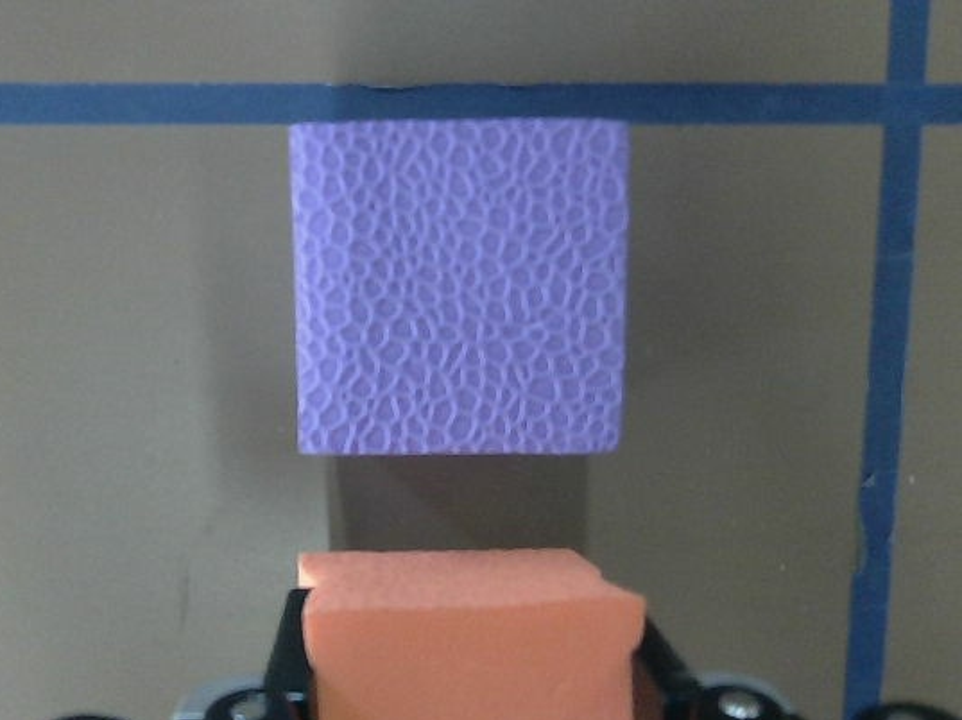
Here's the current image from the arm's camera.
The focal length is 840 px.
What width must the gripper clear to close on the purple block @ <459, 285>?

About 5.9 cm

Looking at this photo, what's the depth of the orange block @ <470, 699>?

About 14.5 cm

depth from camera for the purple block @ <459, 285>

About 14.9 cm

